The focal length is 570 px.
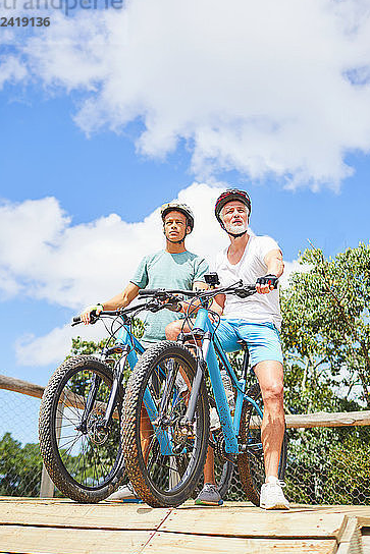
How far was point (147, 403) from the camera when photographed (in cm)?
265

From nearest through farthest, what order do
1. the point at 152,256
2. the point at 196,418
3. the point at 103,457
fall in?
the point at 196,418, the point at 103,457, the point at 152,256

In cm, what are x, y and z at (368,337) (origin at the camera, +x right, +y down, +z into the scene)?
(572, 189, 1798)

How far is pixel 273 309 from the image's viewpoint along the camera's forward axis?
3039 mm

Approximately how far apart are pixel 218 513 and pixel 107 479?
1.06m

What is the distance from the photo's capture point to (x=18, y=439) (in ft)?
21.1

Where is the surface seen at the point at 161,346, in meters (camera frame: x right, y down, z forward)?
(-0.10, 0.29, 2.38)

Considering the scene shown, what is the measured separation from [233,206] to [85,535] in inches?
74.7

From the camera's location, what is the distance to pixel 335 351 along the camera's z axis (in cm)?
1835

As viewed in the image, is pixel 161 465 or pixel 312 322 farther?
pixel 312 322

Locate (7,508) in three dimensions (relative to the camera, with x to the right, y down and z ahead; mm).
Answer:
(-709, 927, 2288)

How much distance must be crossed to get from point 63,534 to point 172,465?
0.98 metres

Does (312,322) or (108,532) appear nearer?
(108,532)

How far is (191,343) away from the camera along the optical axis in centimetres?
273

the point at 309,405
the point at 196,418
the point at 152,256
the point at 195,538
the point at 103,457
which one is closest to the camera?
the point at 195,538

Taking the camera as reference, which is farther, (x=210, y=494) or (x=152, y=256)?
(x=152, y=256)

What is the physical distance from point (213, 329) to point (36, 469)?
545cm

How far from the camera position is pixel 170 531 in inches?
74.6

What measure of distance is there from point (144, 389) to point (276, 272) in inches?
38.3

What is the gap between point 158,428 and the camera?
240 centimetres

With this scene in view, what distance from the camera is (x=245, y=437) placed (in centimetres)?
329

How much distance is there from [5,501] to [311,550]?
1671 millimetres

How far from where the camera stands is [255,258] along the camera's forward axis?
310 cm
